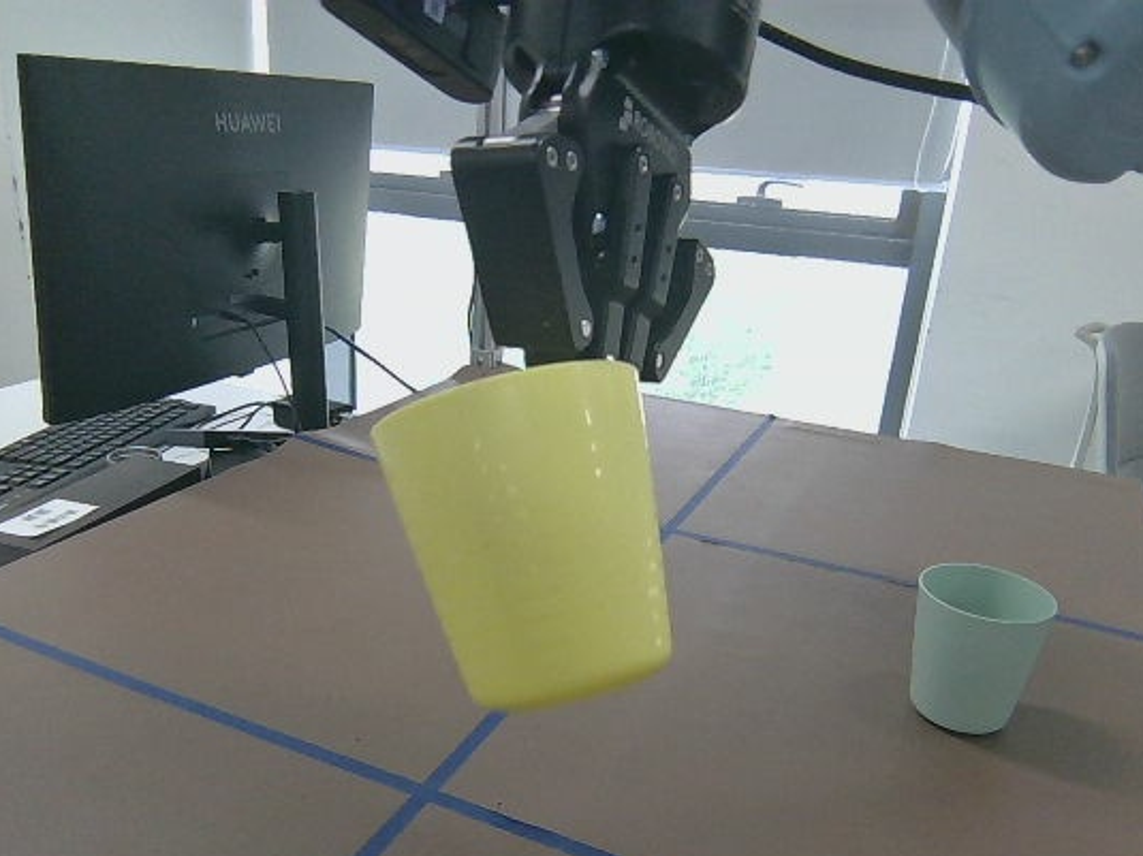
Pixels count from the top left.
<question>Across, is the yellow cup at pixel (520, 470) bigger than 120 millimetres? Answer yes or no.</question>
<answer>No.</answer>
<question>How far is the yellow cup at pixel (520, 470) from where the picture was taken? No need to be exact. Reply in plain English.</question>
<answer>About 255 millimetres.</answer>
